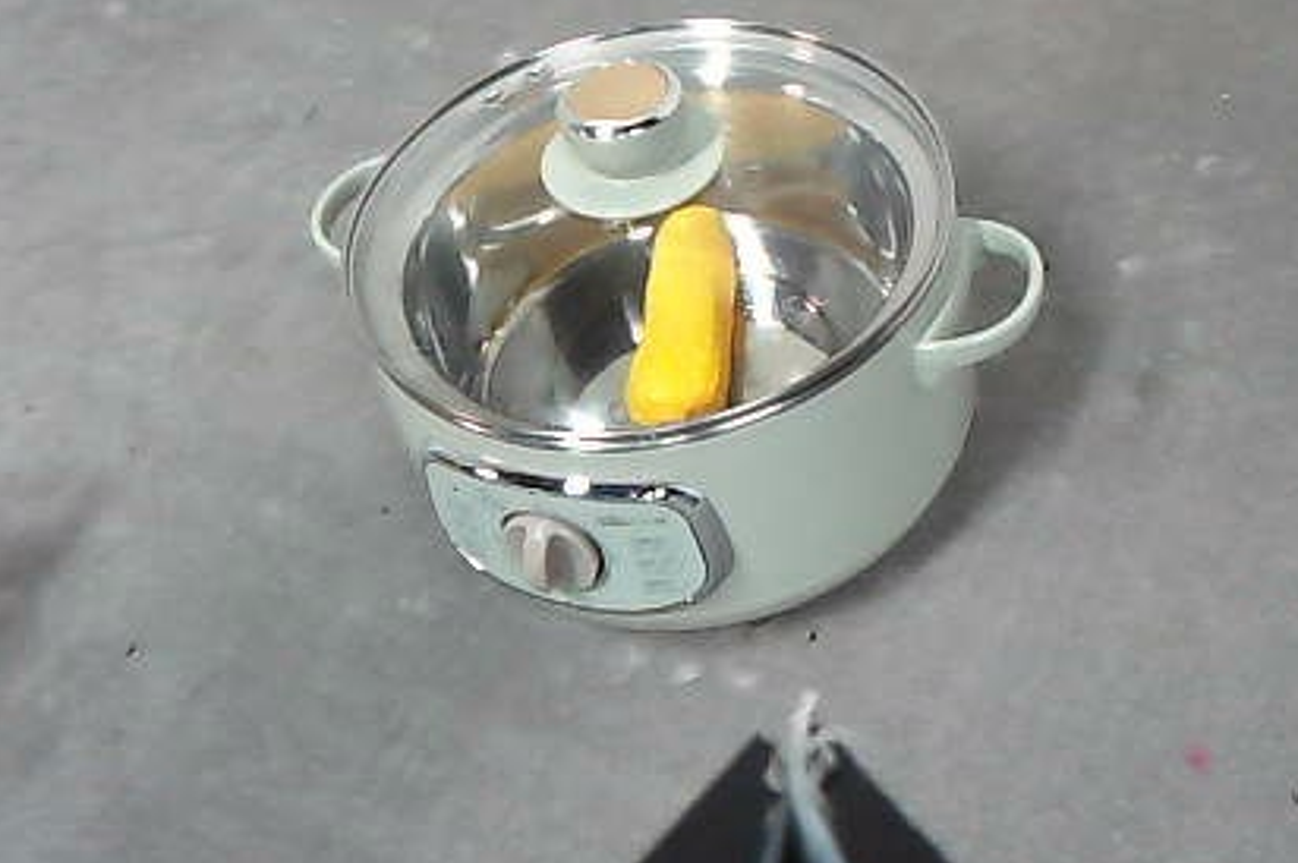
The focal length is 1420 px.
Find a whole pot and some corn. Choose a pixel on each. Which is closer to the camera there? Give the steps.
Whole pot: pixel (672, 467), depth ≈ 49.4 cm
Corn: pixel (688, 313), depth ≈ 59.4 cm
Comparison: 49.4 < 59.4
Closer: whole pot
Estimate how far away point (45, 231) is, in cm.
79.8
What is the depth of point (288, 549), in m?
0.65
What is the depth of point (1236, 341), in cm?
65.3
